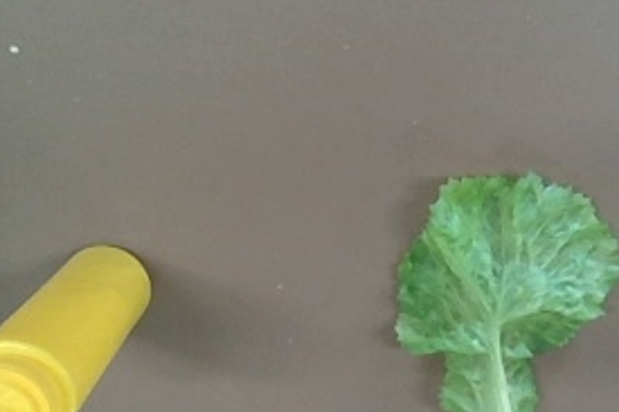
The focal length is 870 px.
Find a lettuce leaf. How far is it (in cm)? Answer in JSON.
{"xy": [514, 262], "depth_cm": 45.8}
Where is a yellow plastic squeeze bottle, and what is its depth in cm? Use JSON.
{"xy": [34, 370], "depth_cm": 33.1}
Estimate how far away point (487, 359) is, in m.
0.472
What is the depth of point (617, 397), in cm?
51.1
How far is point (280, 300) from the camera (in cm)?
48.2
